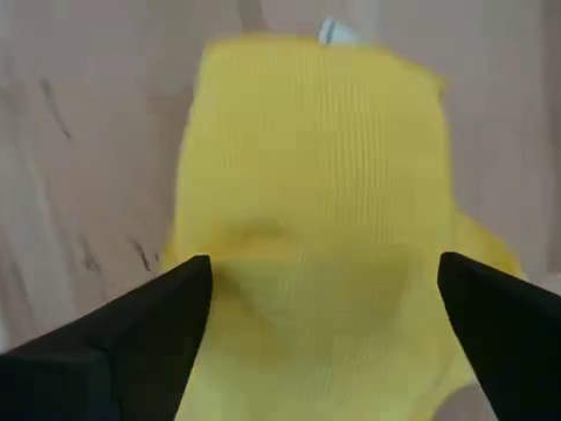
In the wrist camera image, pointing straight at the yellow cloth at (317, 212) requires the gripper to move up.
